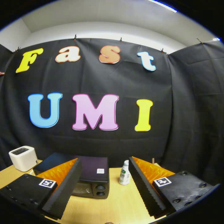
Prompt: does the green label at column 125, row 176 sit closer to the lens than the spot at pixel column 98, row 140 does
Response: Yep.

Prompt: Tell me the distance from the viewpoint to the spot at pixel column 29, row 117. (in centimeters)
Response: ~70.0 centimeters.

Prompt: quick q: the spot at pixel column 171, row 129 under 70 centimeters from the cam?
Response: Nope.

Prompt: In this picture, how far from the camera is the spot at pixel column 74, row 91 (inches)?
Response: ~31.5 inches.

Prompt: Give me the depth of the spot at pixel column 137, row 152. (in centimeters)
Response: ~88.1 centimeters.

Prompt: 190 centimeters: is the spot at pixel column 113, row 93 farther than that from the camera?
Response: Nope.

